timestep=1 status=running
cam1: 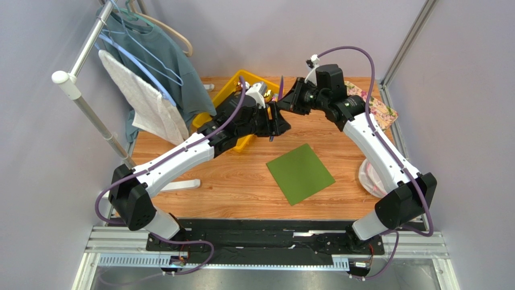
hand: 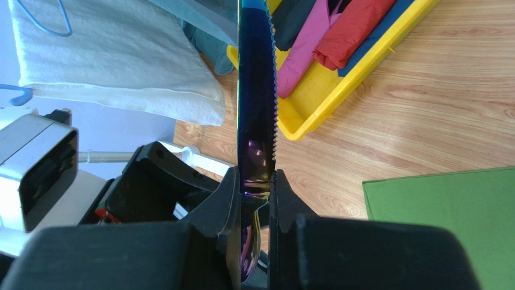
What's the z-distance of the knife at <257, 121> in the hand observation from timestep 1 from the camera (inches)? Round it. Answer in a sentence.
The distance between the camera and the knife at <257, 121> in the hand observation from timestep 1 comes out to 4 inches.
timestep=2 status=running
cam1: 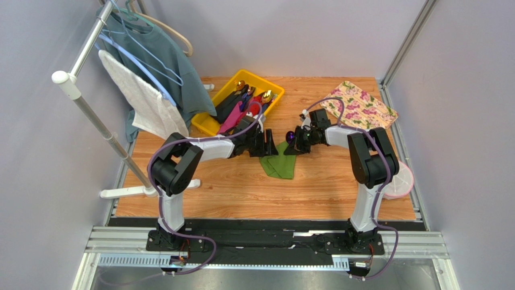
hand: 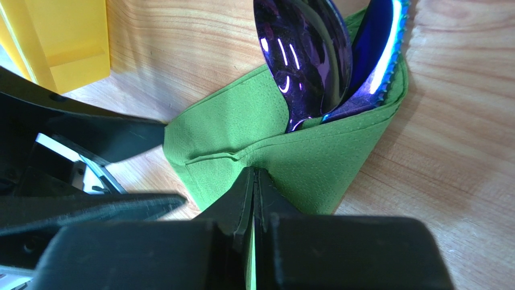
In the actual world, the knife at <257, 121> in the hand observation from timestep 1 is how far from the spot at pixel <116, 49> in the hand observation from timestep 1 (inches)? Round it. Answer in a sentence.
The knife at <257, 121> in the hand observation from timestep 1 and the spot at pixel <116, 49> in the hand observation from timestep 1 sit about 17 inches from each other.
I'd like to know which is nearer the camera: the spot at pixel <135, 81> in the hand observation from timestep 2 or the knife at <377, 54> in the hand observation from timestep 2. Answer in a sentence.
Checking the spot at pixel <135, 81> in the hand observation from timestep 2 against the knife at <377, 54> in the hand observation from timestep 2, the one with less depth is the knife at <377, 54> in the hand observation from timestep 2.
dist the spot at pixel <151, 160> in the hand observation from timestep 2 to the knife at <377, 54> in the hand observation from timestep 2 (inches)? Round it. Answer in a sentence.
The Euclidean distance from the spot at pixel <151, 160> in the hand observation from timestep 2 to the knife at <377, 54> in the hand observation from timestep 2 measures 11 inches.
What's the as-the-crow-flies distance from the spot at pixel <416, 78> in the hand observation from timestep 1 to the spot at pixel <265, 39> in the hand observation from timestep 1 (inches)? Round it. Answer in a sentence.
Between the spot at pixel <416, 78> in the hand observation from timestep 1 and the spot at pixel <265, 39> in the hand observation from timestep 1, the distance is 13 inches.
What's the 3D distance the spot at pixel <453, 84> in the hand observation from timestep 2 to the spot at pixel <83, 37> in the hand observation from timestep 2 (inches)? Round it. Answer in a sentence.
Going straight from the spot at pixel <453, 84> in the hand observation from timestep 2 to the spot at pixel <83, 37> in the hand observation from timestep 2 covers 9 inches.
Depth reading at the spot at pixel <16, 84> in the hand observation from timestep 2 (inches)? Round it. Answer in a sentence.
From the lens, the spot at pixel <16, 84> in the hand observation from timestep 2 is about 6 inches away.
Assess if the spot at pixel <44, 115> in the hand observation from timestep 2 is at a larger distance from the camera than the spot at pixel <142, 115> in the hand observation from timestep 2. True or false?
false
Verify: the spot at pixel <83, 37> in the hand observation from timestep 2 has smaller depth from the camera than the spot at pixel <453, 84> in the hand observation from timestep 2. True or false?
false
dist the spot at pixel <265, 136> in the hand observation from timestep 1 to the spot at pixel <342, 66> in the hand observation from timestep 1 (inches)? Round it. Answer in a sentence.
A straight line from the spot at pixel <265, 136> in the hand observation from timestep 1 to the spot at pixel <342, 66> in the hand observation from timestep 1 would be 12 inches long.
